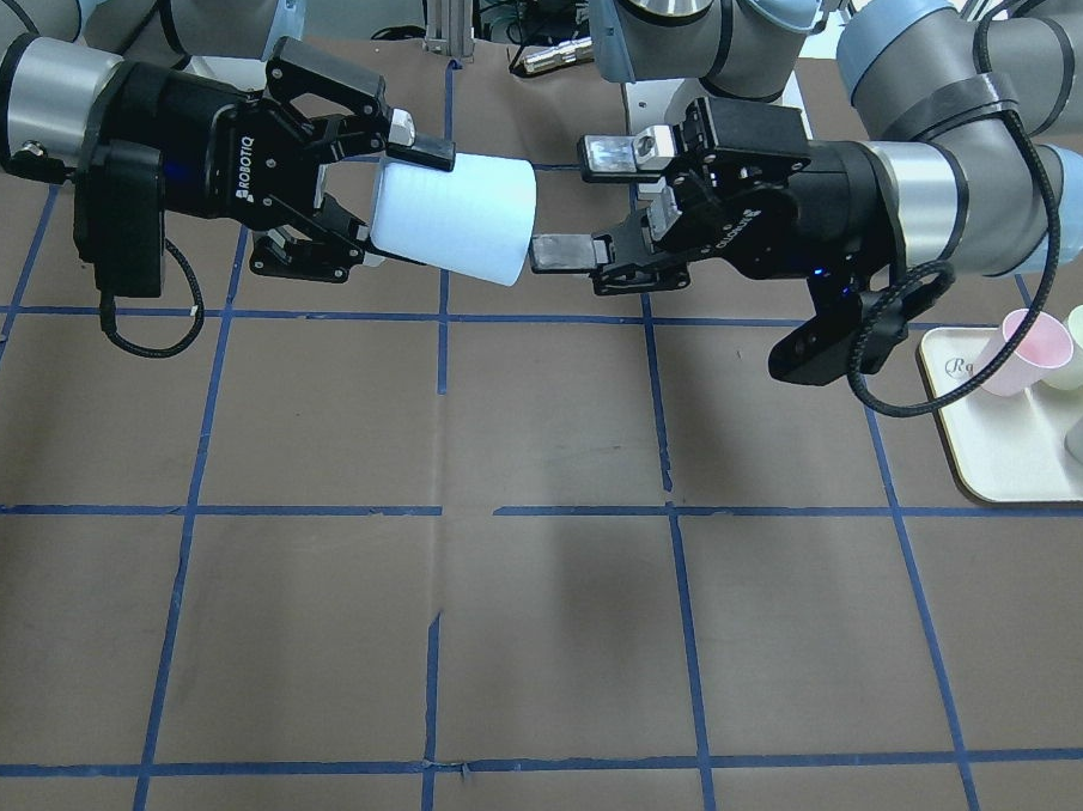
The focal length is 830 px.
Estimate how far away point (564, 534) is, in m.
0.844
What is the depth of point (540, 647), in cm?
79.3
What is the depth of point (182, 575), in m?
0.804
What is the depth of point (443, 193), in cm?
45.3
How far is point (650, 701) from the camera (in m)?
0.768
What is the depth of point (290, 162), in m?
0.451
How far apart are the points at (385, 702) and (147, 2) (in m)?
0.774
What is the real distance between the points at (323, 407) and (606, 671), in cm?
40.1
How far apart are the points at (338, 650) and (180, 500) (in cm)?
22.7
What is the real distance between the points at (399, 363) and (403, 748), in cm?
40.3
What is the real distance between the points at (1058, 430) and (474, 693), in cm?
69.6
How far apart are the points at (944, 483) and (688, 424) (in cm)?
27.8
